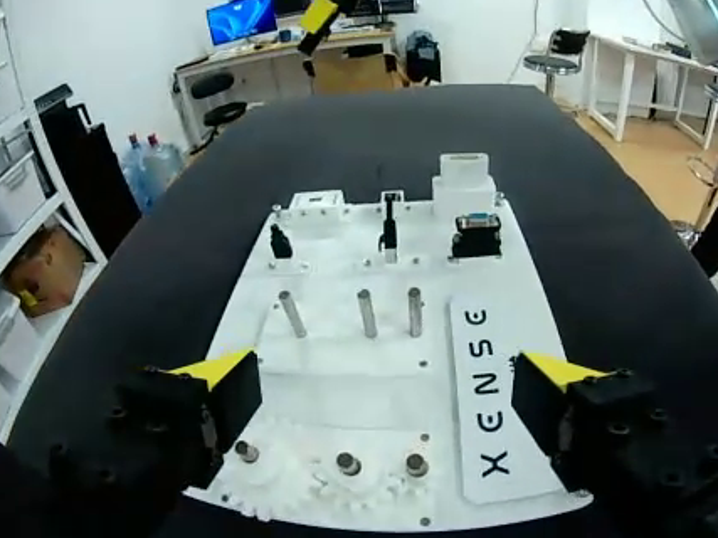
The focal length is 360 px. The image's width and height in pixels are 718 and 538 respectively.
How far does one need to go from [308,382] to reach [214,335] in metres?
0.099

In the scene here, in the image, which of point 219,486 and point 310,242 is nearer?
point 219,486

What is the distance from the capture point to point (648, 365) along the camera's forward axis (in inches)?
7.02

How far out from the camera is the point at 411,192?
0.385 m

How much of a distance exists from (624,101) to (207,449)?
2824mm

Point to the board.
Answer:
(505, 394)

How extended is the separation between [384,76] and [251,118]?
3.345 feet

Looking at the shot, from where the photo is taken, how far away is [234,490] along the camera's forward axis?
0.534 feet

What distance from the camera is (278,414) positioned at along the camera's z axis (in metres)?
0.206

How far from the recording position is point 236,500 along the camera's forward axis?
0.522 ft

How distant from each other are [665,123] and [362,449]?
12.655ft

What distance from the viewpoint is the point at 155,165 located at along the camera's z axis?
1.682 m

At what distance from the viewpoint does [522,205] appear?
337mm

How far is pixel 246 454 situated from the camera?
15.1 centimetres

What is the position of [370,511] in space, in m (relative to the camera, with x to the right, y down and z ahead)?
(0.003, 0.126, 0.152)

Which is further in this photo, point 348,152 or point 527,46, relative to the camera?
point 527,46

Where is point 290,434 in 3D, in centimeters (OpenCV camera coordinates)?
(-4.1, 9.7, 18.9)

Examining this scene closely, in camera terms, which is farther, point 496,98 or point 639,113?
point 639,113

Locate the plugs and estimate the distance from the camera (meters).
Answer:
[475, 237], 0.261 meters
